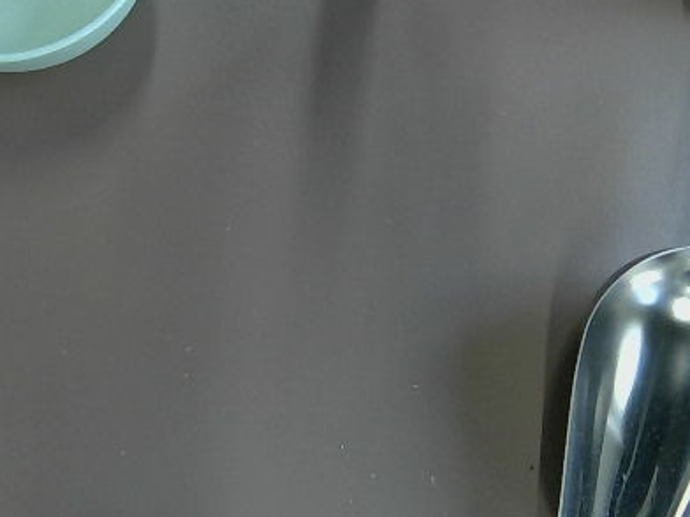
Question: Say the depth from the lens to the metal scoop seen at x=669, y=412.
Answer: 366 millimetres

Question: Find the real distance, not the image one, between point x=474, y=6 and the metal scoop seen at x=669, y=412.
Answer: 211 millimetres

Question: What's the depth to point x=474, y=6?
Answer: 408 millimetres

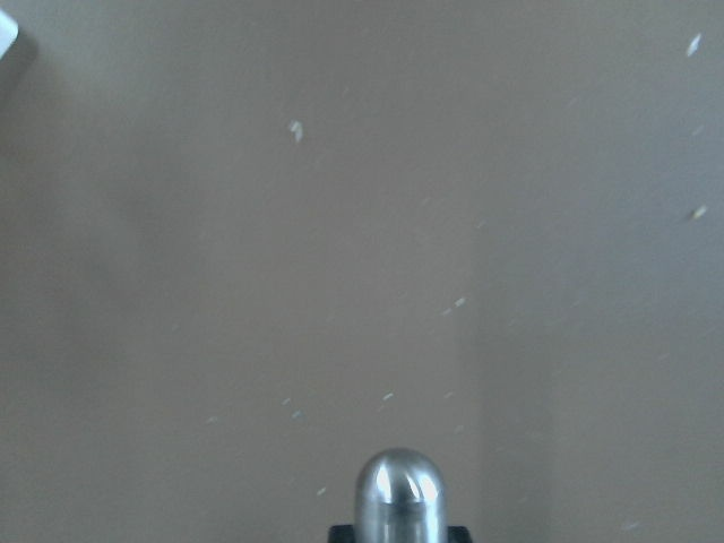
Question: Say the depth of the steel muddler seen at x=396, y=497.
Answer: 149 millimetres

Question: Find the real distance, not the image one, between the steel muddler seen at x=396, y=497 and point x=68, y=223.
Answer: 174 millimetres

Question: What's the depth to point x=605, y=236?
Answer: 224 millimetres

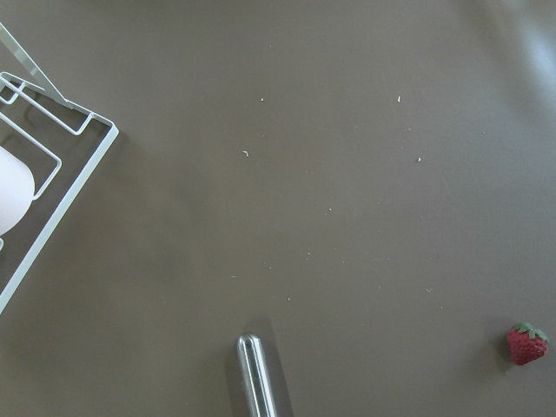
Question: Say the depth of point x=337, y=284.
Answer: 376 millimetres

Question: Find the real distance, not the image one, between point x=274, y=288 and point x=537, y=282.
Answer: 254 millimetres

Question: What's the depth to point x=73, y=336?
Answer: 349 millimetres

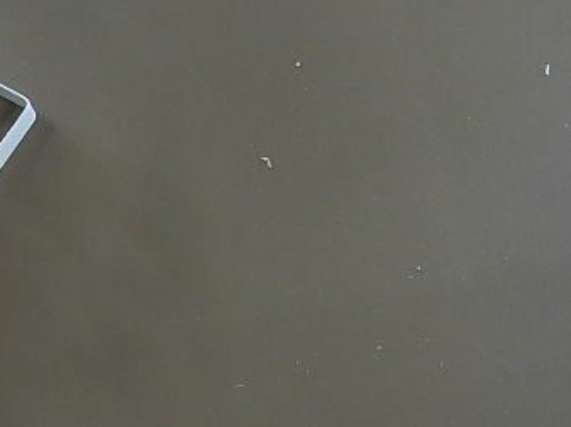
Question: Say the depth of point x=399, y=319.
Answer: 410 millimetres

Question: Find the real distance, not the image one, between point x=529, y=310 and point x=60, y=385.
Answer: 246 millimetres

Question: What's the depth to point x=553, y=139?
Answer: 452 millimetres

